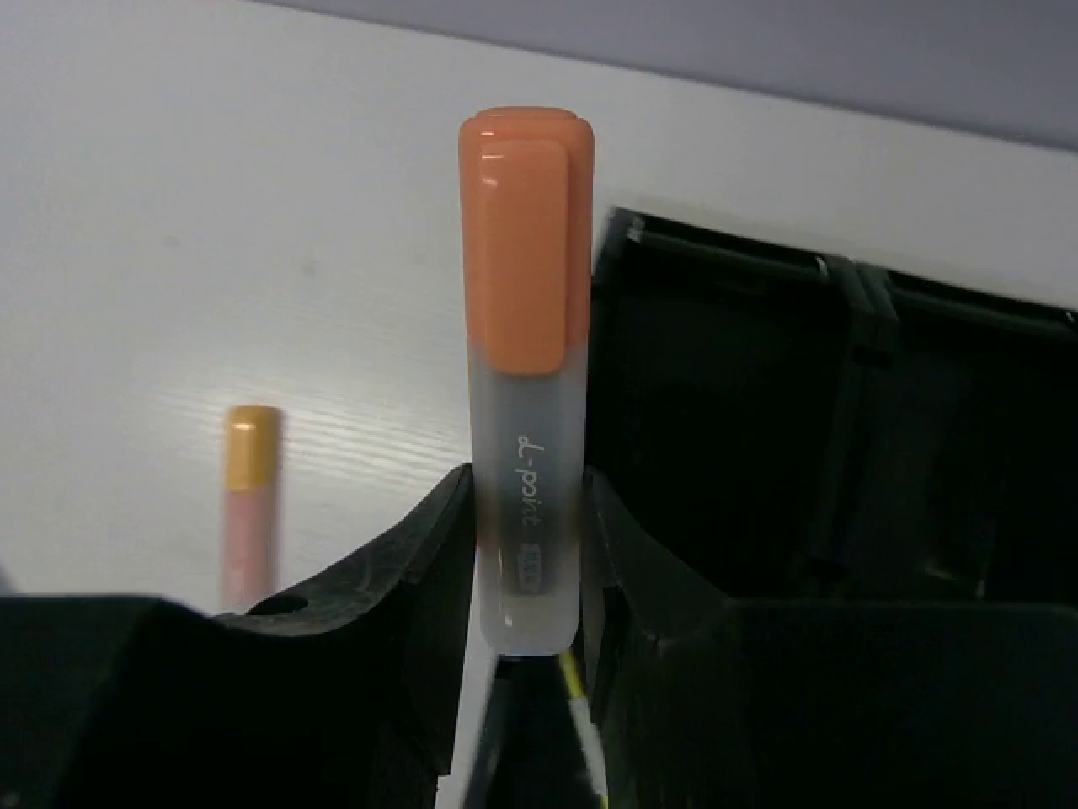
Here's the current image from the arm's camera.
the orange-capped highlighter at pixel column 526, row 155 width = 0.9 inches
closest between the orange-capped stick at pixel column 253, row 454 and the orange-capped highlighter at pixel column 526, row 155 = the orange-capped highlighter
